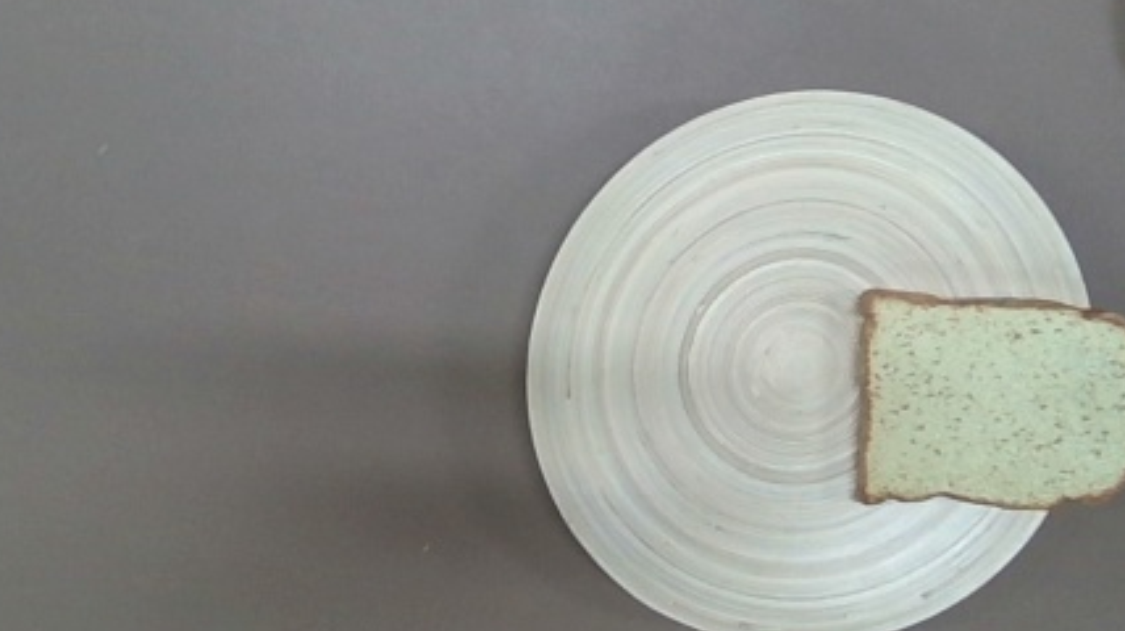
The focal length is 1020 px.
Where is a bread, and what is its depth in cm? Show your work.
Position in the image: (1008, 403)
Opposite edges: (999, 502), (1009, 300)
Apparent size = √((1009 − 999)² + (502 − 300)²) = 202 px
True size ≈ 10.6 cm
Depth = focal length × true size ÷ apparent size = 1020 × 10.6 ÷ 202 = 53.5 cm
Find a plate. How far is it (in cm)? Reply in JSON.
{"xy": [692, 382], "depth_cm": 55.8}
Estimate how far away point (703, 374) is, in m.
0.558
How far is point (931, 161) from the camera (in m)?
0.522
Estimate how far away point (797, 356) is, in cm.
55.9
